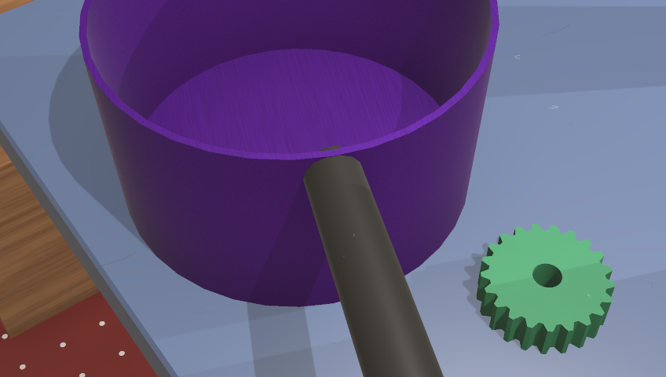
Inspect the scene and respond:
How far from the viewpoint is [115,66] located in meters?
0.440

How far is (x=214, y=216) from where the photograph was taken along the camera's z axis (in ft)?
1.237

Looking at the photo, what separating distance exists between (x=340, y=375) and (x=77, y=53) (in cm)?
24.1

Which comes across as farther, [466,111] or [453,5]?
[453,5]

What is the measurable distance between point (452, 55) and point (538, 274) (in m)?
0.113

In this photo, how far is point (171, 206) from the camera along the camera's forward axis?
38.8 centimetres

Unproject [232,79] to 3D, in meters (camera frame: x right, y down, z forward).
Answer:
(-0.052, -0.056, 0.505)

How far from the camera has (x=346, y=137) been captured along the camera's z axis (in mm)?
478

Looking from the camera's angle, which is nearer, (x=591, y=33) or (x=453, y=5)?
(x=453, y=5)

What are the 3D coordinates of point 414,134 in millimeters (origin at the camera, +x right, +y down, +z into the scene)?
(29, -20, 355)

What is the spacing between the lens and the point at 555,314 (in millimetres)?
394

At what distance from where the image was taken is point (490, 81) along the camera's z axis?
1.672 ft

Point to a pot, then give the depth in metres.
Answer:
(292,107), 0.492 metres

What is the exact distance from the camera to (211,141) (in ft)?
1.562

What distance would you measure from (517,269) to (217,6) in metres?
0.199

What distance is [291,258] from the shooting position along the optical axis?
15.38 inches

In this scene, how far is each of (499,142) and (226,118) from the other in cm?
13.5

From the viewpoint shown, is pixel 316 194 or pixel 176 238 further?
pixel 176 238
